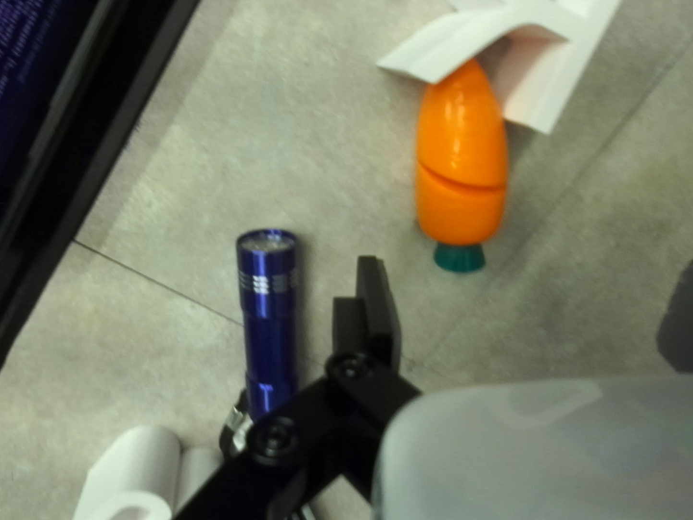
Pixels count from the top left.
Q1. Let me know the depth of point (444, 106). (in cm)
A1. Maybe 18.7 centimeters.

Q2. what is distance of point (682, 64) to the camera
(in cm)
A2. I'd say 22.6 centimeters.

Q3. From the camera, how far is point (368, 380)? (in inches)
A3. The camera is 4.1 inches from point (368, 380).

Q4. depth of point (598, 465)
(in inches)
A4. About 2.8 inches.

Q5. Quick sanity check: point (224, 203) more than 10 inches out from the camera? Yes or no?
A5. no

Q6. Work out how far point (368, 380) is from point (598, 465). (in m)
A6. It comes to 0.044 meters.

